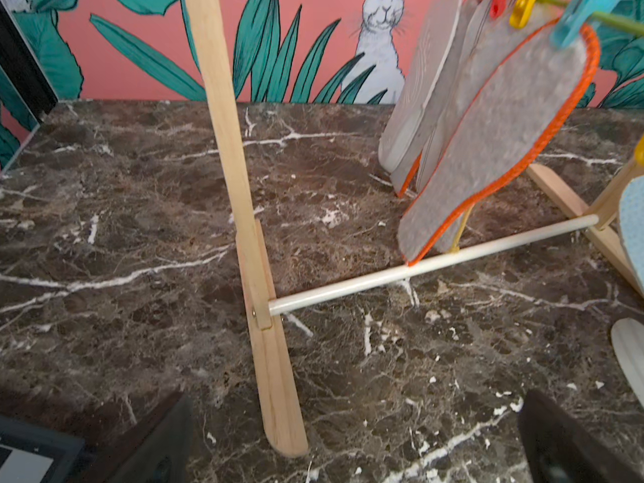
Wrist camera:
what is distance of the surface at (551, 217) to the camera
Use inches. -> 16.8in
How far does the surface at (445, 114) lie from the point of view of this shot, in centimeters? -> 29.7cm
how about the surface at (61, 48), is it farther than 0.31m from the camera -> yes
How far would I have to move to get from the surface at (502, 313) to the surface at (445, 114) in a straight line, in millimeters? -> 203mm
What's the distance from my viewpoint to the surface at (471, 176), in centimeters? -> 24.2cm
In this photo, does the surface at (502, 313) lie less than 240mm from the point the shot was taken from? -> no
